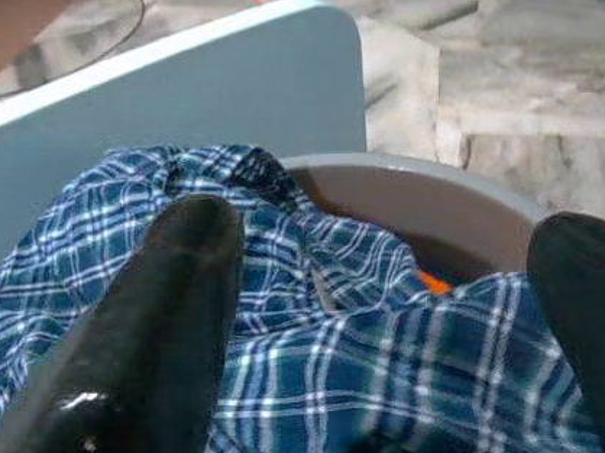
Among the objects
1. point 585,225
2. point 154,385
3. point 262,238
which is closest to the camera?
point 154,385

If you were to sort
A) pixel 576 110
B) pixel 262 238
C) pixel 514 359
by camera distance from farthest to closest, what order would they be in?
pixel 576 110
pixel 262 238
pixel 514 359

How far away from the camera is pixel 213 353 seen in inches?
3.28

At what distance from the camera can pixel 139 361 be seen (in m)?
0.064

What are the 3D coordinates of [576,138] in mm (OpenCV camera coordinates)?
(605, -194, 1231)

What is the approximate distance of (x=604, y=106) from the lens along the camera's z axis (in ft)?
4.206

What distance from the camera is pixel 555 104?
51.63 inches

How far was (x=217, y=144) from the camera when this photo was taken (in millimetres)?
441

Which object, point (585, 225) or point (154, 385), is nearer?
point (154, 385)

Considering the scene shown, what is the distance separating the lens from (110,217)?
0.909ft

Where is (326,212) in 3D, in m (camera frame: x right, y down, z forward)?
(0.018, -0.010, 0.414)

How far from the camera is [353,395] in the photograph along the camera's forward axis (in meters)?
0.167

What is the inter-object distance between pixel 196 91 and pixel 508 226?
9.11 inches

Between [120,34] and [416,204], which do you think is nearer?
[416,204]

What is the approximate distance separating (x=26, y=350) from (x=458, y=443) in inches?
7.70

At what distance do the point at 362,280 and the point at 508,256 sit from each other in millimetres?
129

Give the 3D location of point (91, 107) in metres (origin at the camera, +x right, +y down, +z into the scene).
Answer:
(-0.135, -0.077, 0.387)

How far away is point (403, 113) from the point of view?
4.510 ft

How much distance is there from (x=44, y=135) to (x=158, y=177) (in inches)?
5.70

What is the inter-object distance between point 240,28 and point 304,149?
11.3 cm

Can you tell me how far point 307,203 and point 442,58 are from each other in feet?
4.104

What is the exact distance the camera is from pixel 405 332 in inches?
6.74

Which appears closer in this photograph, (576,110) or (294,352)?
(294,352)
